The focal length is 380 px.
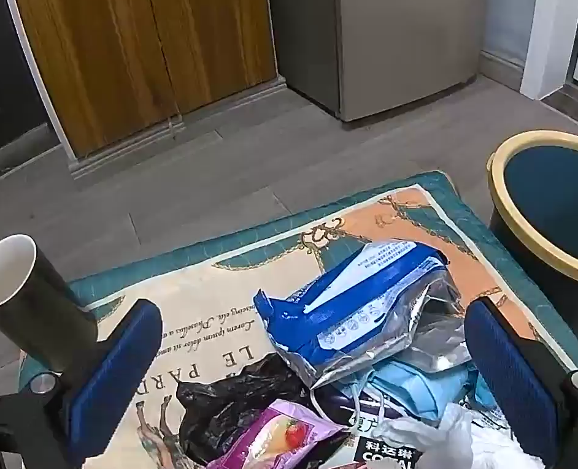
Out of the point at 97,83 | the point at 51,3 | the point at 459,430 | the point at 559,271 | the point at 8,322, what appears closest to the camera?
the point at 459,430

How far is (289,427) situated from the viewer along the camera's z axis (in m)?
0.20

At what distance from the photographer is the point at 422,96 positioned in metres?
0.96

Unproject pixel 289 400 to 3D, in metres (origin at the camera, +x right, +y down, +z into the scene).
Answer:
(-0.001, 0.109, 0.230)

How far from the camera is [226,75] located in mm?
909

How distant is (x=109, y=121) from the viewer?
82.2cm

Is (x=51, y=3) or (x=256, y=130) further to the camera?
(x=256, y=130)

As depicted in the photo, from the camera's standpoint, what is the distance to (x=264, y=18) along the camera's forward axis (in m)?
0.85

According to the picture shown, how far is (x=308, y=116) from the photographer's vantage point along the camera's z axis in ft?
3.22

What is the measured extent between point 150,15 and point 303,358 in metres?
0.81

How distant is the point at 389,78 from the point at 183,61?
516mm

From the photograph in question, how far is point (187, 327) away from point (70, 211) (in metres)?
0.69

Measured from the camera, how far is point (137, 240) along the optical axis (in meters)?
0.75

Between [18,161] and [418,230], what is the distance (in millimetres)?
1302

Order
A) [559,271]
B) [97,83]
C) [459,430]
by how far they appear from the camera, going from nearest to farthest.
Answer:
[459,430] → [559,271] → [97,83]

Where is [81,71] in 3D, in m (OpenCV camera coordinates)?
(-0.478, -0.356, 0.705)

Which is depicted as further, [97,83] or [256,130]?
[256,130]

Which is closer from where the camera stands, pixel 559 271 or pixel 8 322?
pixel 8 322

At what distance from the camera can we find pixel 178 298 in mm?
352

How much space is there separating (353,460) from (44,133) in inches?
54.68

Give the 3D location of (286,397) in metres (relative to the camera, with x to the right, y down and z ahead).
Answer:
(-0.003, 0.108, 0.233)

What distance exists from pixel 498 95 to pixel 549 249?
0.93m

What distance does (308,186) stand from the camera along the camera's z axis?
79.6 centimetres
